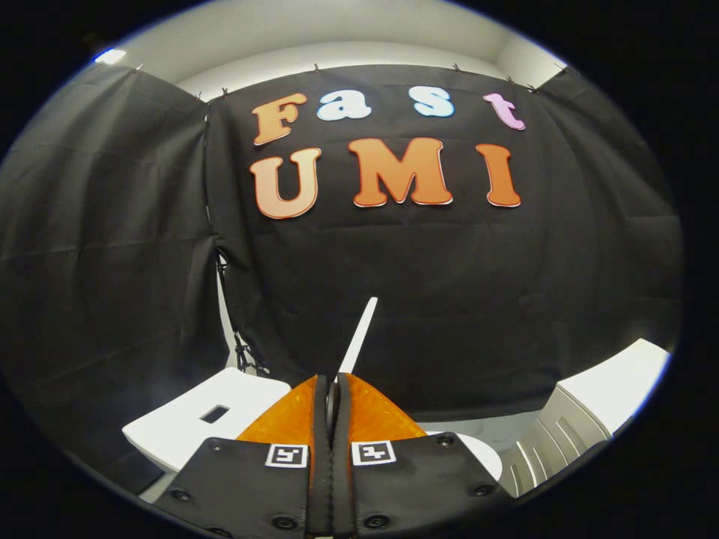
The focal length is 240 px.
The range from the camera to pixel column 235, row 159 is 108.5 cm.
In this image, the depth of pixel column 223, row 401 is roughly 43.2 cm.
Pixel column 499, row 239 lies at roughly 89.0 cm from the camera.
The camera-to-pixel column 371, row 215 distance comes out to 98.7 cm.
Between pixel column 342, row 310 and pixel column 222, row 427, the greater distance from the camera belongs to pixel column 342, row 310.
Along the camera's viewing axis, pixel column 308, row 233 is 107.9 cm out.
